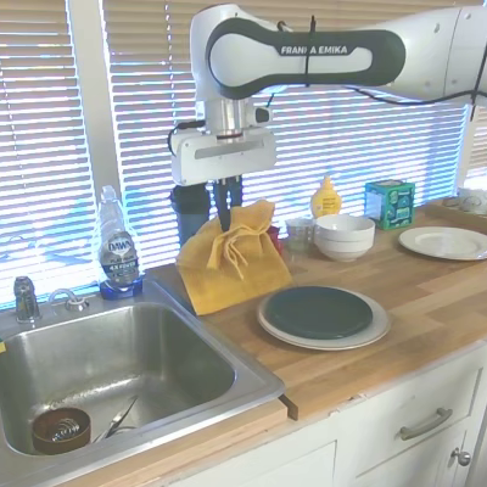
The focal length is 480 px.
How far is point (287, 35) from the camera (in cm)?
60.0
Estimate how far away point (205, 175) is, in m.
0.804
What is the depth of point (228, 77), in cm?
63.9
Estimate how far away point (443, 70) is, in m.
0.584
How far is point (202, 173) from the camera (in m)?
0.800
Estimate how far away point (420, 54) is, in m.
0.574
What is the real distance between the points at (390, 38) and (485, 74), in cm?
11.7
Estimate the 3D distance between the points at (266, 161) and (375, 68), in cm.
30.4
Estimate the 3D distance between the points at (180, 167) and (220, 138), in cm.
8.4
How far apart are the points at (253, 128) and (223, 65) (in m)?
0.191
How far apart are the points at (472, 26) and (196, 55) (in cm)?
38.2
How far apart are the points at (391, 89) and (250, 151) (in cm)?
28.4
